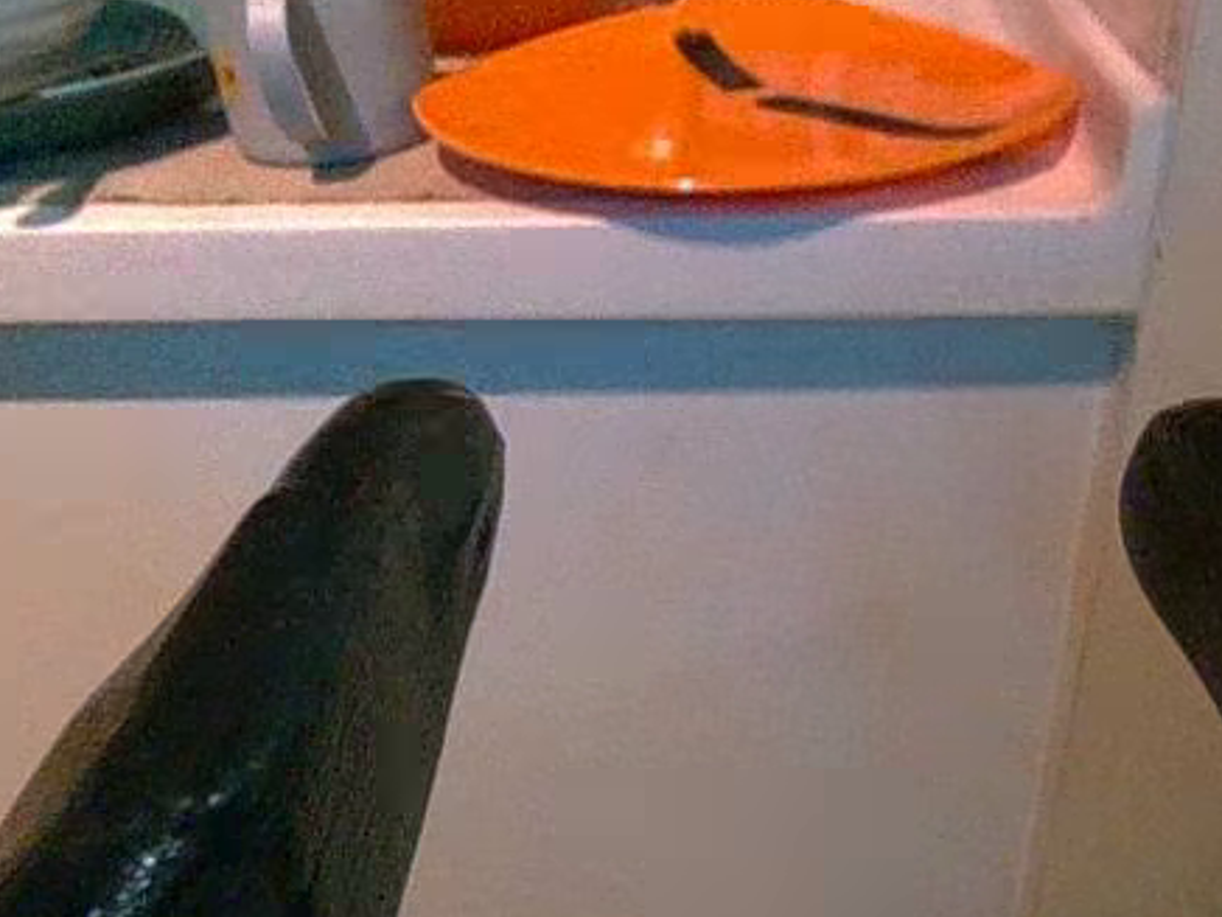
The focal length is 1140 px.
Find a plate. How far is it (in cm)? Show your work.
Position in the image: (744, 91)
Edge pixels: (421, 92), (1077, 92)
Size in pixels = 1077 − 421 = 656 px
Real size ≈ 22.5 cm
Distance = focal length × real size ÷ size in pixels = 1140 × 22.5 ÷ 656 = 39.1 cm
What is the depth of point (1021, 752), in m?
0.45
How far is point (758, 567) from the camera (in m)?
0.41
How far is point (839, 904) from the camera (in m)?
0.52
